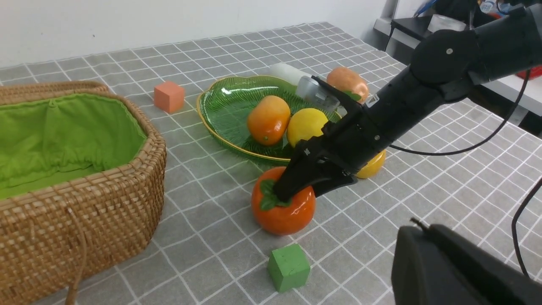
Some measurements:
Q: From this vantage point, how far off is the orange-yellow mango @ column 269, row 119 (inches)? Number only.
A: 24.4
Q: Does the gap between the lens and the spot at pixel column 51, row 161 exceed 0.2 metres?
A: Yes
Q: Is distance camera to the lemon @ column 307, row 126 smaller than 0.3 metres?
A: No
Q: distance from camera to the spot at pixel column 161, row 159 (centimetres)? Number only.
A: 40.7
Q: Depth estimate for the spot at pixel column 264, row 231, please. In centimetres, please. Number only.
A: 50.9
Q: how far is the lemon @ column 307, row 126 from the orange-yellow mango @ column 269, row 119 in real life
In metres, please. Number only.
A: 0.063
